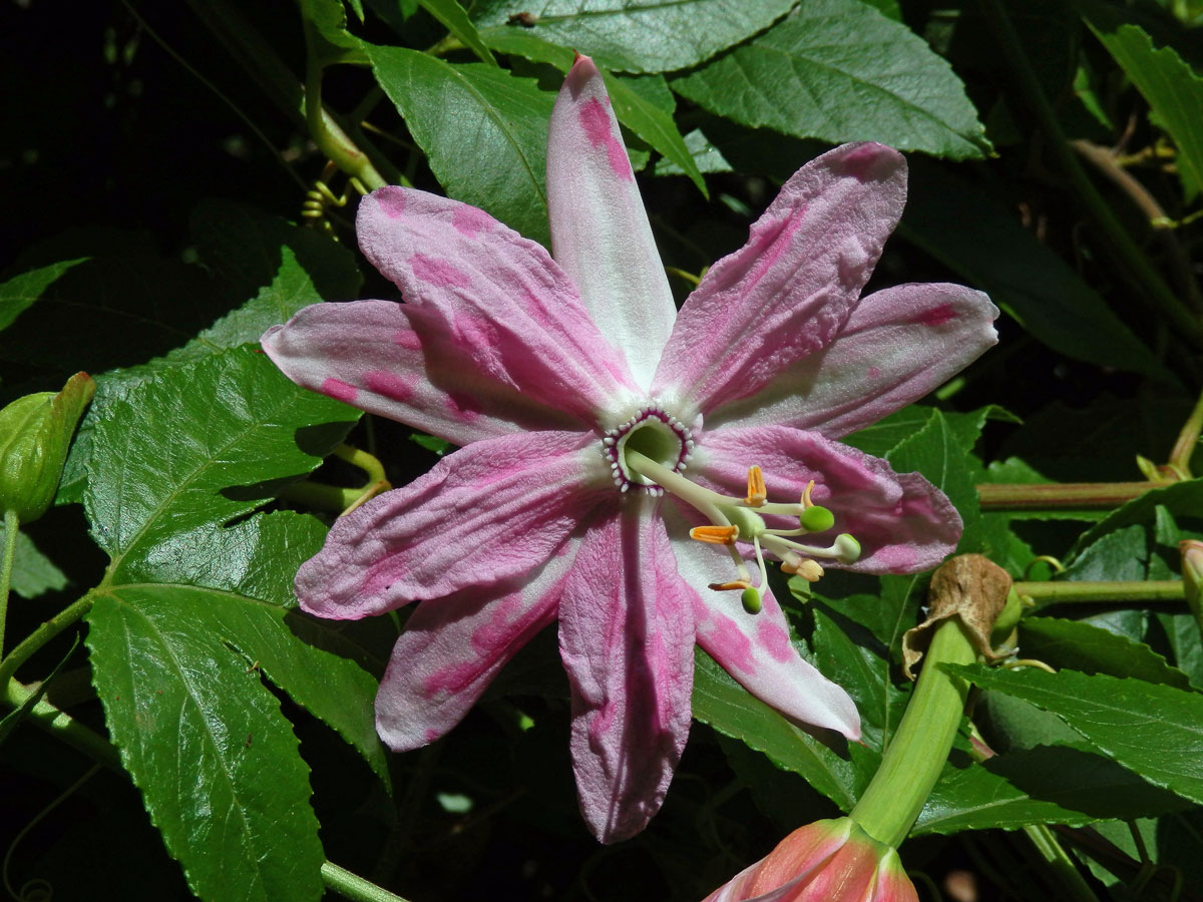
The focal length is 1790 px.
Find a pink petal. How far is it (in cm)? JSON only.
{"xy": [627, 668], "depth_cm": 24.4}
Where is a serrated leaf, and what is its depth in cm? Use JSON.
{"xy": [1040, 792], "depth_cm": 26.7}
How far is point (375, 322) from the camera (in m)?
0.236
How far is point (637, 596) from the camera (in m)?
0.245
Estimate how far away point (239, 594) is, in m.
0.252
